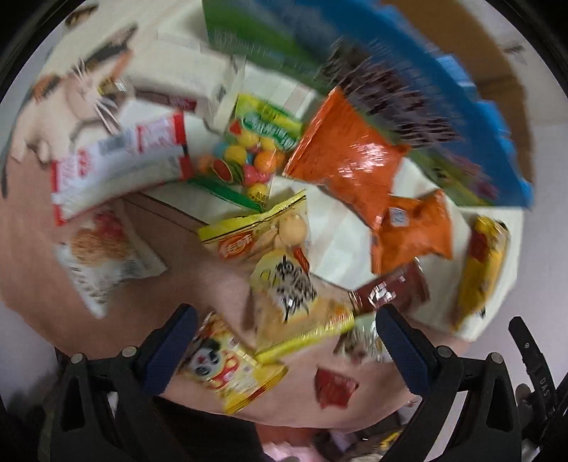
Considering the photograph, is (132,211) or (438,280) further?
(438,280)

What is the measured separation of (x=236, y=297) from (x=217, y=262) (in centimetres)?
3.5

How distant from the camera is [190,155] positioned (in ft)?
0.517

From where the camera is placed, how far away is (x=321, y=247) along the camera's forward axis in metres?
0.194

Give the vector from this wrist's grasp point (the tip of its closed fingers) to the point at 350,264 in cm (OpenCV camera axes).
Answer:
(6.3, -0.9, 7.2)

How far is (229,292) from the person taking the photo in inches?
7.19

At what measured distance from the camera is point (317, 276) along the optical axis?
0.198m

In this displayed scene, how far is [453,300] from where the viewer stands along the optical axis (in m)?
0.235

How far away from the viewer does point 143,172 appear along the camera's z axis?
0.150m

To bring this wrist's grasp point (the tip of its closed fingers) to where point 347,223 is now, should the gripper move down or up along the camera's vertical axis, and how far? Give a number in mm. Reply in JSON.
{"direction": "up", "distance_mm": 48}

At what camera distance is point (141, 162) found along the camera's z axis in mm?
147

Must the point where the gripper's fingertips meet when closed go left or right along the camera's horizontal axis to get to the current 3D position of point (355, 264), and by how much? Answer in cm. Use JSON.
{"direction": "right", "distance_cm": 6.9}

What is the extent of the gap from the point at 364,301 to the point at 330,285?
0.044 m

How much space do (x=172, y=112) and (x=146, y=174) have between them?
5.9cm

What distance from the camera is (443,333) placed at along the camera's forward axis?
23.9 cm

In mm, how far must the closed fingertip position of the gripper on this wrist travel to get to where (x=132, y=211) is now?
146

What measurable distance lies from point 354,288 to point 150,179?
0.213 meters

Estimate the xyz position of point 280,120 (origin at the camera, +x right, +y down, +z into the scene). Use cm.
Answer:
(-0.3, -9.2, 15.5)

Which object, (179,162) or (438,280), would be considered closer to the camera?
(179,162)

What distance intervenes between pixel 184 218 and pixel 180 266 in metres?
0.041

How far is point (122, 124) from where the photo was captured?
13.6cm

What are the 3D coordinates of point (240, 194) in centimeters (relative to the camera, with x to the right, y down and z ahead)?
(-3.5, -3.4, 16.8)

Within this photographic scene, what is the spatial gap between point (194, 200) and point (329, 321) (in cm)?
14.7

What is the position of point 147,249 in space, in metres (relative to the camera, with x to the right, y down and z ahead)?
(-0.118, 0.010, 0.162)
